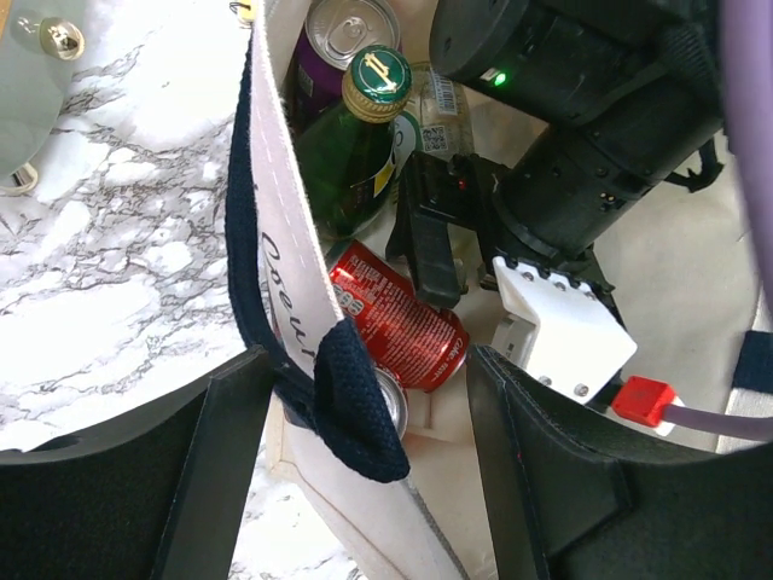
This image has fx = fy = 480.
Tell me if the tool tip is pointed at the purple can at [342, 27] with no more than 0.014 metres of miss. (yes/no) No
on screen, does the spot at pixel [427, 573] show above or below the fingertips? Below
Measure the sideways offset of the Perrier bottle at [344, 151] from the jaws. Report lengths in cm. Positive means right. -1.4
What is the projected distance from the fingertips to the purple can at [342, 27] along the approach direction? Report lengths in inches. 8.0
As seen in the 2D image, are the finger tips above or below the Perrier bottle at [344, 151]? Below
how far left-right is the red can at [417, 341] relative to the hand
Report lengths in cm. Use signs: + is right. 2.5
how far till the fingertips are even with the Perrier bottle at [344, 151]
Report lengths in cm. 11.6
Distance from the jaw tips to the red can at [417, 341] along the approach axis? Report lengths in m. 0.097
